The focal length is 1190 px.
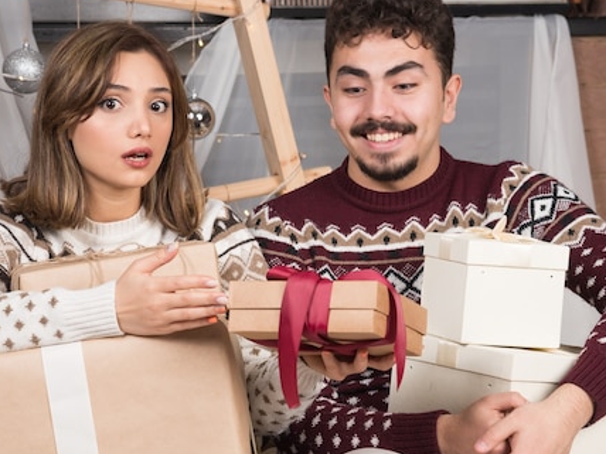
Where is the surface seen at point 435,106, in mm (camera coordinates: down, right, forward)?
(-168, 185, 1655)

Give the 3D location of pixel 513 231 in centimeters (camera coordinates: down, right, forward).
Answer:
(1, 29, 162)

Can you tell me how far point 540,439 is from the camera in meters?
1.30

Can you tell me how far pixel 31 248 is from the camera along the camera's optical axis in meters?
1.49

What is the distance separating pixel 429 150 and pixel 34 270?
60 centimetres

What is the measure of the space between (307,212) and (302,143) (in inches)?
34.1

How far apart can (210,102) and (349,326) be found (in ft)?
4.45

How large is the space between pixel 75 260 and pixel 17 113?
111cm

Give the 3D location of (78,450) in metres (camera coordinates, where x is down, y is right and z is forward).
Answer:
(0.23, -0.23, 1.23)

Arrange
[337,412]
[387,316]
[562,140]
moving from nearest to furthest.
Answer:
1. [387,316]
2. [337,412]
3. [562,140]

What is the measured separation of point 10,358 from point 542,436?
1.89ft

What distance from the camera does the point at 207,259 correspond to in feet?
4.25

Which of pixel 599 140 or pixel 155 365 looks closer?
pixel 155 365

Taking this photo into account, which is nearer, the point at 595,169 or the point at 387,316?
the point at 387,316

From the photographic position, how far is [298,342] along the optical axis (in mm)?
1173

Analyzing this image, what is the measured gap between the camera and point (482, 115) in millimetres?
2549

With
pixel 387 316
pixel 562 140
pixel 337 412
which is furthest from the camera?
pixel 562 140

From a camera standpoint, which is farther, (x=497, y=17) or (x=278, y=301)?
(x=497, y=17)

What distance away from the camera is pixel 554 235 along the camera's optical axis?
5.23 ft

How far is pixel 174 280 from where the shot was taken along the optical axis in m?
1.19

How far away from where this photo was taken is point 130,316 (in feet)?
4.00

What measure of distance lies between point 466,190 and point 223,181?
94cm

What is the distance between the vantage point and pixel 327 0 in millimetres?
2559
